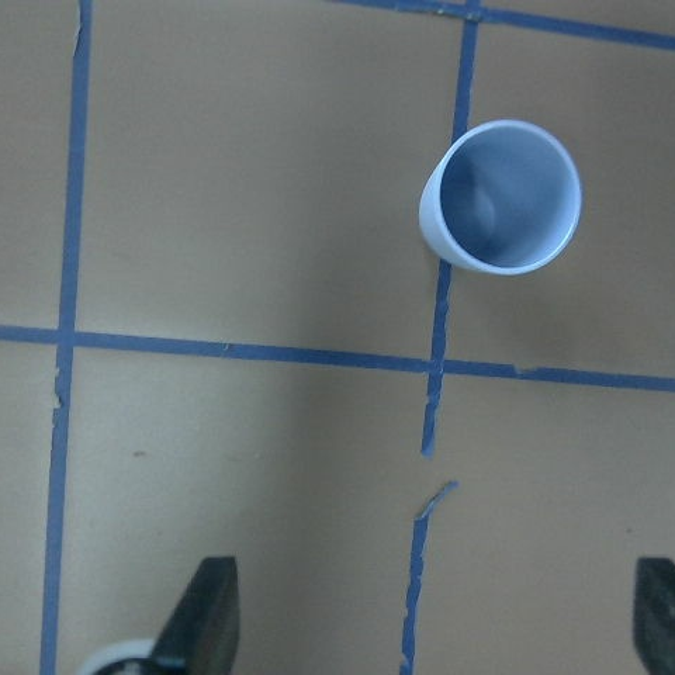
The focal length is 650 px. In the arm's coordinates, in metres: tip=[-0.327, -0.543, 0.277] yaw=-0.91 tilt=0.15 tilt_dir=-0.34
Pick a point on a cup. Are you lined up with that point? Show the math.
Cup: pixel (499, 200)
Spot straight below the gripper: (351, 411)
Gap right in the picture ≈ 0.100 m
Gap up in the picture ≈ 0.139 m
Picture right, in the arm's axes = (cos(yaw), sin(yaw)) = (cos(-0.91), sin(-0.91)) = (0.614, -0.790)
Picture up, in the arm's axes = (-sin(yaw), cos(yaw)) = (0.790, 0.614)
Move = gap right · picture right + gap up · picture up = 0.100 · (0.614, -0.790) + 0.139 · (0.790, 0.614) = (0.171, 0.006) m
Goal = tip + move = (-0.327, -0.543) + (0.171, 0.006) = (-0.156, -0.537) m
Distance to move = √(0.171² + 0.006²) = 0.171 m
Lined up (within 0.02 m)? 0.171 ≥ 0.02, so no
